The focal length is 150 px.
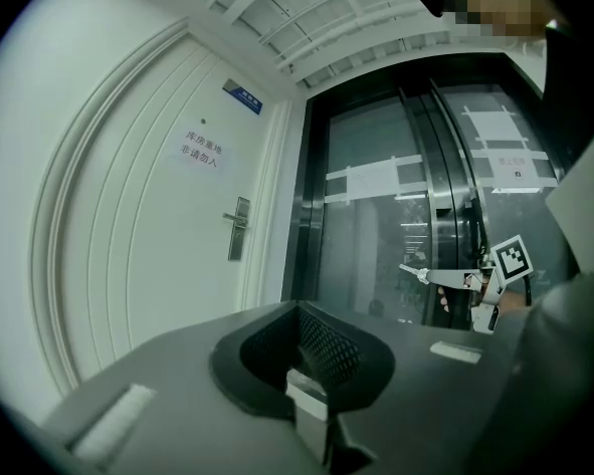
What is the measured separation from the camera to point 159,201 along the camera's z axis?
48.3cm

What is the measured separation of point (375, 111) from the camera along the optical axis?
0.87 m

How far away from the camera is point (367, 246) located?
2.674 feet

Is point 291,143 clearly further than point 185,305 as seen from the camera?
Yes

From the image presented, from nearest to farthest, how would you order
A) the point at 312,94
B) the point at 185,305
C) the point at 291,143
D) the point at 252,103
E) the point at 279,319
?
the point at 279,319, the point at 185,305, the point at 252,103, the point at 291,143, the point at 312,94

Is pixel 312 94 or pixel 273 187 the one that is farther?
pixel 312 94

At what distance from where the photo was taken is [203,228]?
63.6 centimetres

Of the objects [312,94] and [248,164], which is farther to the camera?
[312,94]

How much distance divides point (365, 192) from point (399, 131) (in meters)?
0.51

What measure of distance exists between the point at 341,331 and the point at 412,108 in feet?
4.38

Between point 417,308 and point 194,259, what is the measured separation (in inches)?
42.33

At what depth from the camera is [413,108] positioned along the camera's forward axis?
0.66m

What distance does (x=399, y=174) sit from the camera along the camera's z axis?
73.9 cm

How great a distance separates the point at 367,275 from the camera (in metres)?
0.79

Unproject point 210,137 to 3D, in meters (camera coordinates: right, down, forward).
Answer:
(-0.440, -0.503, 0.612)

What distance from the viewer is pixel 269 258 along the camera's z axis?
0.89 meters

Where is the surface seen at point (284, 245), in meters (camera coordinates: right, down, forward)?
(-0.080, 0.053, 0.995)

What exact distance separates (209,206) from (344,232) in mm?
768

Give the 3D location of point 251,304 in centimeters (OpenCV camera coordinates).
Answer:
(-24.6, 37.1, 77.9)

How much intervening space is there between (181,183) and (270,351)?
0.74m

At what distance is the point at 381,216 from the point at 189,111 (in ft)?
3.79

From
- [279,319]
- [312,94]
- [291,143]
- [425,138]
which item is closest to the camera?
[279,319]

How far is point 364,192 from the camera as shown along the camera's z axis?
873 mm
